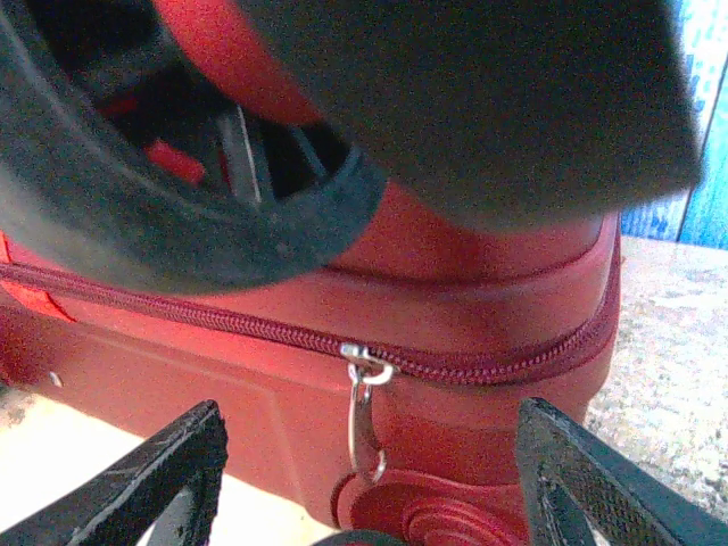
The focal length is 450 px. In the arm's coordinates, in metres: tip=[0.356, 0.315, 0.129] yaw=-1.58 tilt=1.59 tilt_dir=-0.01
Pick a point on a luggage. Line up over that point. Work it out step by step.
Luggage: at (388, 363)
Spot straight below the gripper: (371, 422)
Error right in the image ≈ 0.005 m
Error up in the image ≈ 0.018 m
Image right, in the arm's axes = (cos(yaw), sin(yaw)) = (cos(-1.58), sin(-1.58)) = (-0.009, -1.000)
Image up, in the arm's axes = (-sin(yaw), cos(yaw)) = (1.000, -0.009)
Move = error right × image right + error up × image up = 0.005 × (-0.009, -1.000) + 0.018 × (1.000, -0.009) = (0.018, -0.005) m
Goal = tip + move = (0.356, 0.315) + (0.018, -0.005) = (0.374, 0.310) m
Length of the move = √(0.018² + (-0.005)²) = 0.019 m
Lined up to begin with (within 0.02 m)? 0.019 < 0.02, so yes
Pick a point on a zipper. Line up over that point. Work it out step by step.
Zipper: at (458, 369)
Spot straight below the gripper: (371, 422)
Error right in the image ≈ 0.022 m
Error up in the image ≈ 0.013 m
Image right, in the arm's axes = (cos(yaw), sin(yaw)) = (cos(-1.58), sin(-1.58)) = (-0.009, -1.000)
Image up, in the arm's axes = (-sin(yaw), cos(yaw)) = (1.000, -0.009)
Move = error right × image right + error up × image up = 0.022 × (-0.009, -1.000) + 0.013 × (1.000, -0.009) = (0.013, -0.022) m
Goal = tip + move = (0.356, 0.315) + (0.013, -0.022) = (0.369, 0.293) m
Length of the move = √(0.013² + (-0.022)²) = 0.026 m
Lined up to begin with (within 0.02 m)? 0.026 ≥ 0.02, so no
